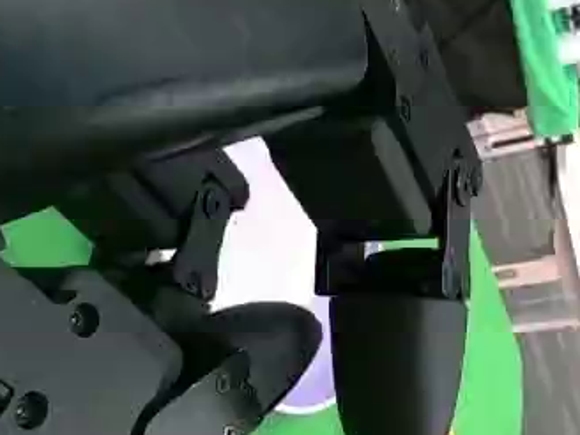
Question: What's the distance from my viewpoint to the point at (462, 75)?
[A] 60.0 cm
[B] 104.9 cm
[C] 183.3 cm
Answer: [B] 104.9 cm

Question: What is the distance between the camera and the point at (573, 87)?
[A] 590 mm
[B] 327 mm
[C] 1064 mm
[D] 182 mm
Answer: [C] 1064 mm

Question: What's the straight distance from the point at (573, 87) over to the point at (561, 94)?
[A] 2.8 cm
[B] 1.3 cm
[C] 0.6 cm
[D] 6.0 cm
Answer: [D] 6.0 cm

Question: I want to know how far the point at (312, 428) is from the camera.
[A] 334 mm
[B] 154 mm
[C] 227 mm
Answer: [A] 334 mm

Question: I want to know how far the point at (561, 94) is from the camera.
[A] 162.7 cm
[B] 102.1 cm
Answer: [B] 102.1 cm

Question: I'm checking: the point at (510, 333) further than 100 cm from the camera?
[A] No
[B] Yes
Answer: [A] No

